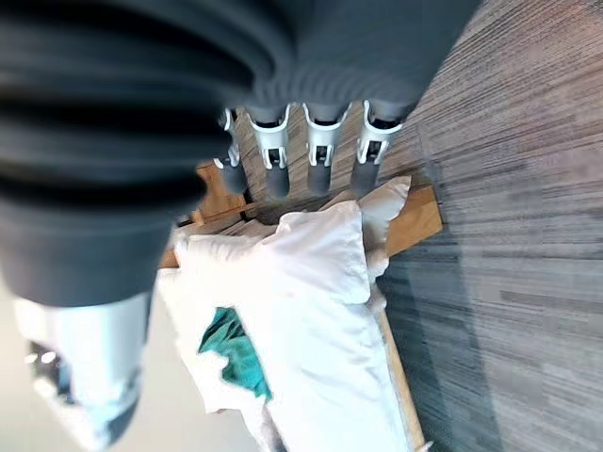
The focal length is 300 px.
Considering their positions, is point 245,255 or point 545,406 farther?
point 545,406

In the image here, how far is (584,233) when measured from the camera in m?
0.529

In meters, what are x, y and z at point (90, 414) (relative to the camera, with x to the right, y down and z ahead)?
(-0.114, 0.101, 0.169)

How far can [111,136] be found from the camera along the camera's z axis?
0.231 feet

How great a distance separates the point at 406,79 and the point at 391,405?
0.775 meters

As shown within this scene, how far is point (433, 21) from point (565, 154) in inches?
25.79

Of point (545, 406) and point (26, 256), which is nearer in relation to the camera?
point (26, 256)

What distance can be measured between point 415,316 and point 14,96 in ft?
3.657

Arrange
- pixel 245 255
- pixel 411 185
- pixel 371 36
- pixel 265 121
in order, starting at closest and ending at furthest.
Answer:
pixel 371 36 < pixel 265 121 < pixel 245 255 < pixel 411 185

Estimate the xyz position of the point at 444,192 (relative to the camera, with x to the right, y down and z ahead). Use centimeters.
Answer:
(40.5, -12.4, 75.8)

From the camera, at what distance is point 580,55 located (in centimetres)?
44.9

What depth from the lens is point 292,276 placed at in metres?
0.562

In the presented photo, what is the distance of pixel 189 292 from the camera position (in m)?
1.015

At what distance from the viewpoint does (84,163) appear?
0.072 m

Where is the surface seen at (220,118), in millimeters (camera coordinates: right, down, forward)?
(-18, -33, 78)

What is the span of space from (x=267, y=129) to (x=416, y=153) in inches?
30.39

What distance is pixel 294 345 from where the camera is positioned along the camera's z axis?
0.589 meters

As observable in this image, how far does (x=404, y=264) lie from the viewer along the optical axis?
0.973 m

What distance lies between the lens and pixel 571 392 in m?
0.640

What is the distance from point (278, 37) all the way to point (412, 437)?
950mm

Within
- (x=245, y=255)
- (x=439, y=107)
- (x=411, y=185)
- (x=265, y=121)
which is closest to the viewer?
(x=265, y=121)

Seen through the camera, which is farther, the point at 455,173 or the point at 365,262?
the point at 455,173

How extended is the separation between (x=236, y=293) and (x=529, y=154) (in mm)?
638
